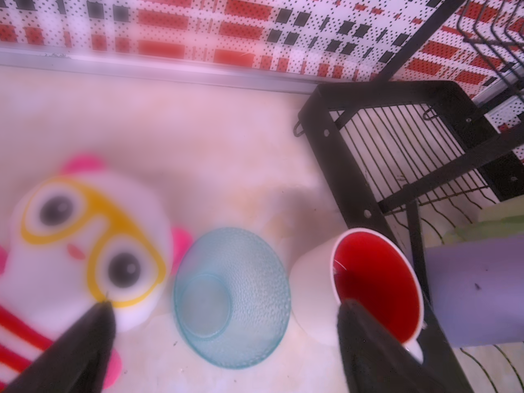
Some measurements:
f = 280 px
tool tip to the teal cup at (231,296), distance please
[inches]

7.0

